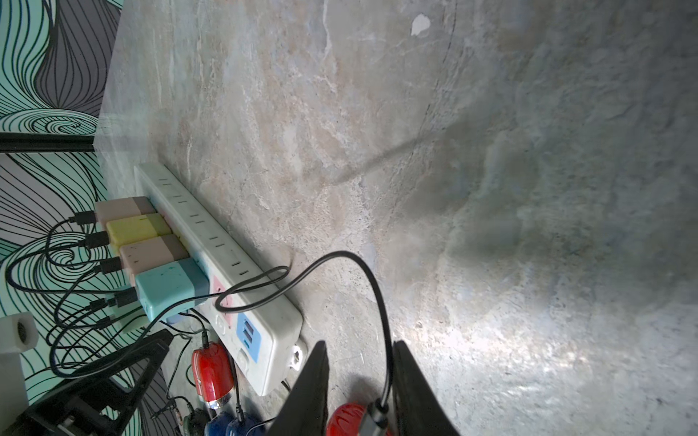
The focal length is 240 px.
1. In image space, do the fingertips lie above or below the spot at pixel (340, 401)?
above
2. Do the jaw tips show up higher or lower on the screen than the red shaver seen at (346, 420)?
higher
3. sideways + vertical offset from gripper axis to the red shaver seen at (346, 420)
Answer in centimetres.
left: 0.7, down: 9.8
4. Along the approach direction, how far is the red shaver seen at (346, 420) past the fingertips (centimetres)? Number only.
2.6
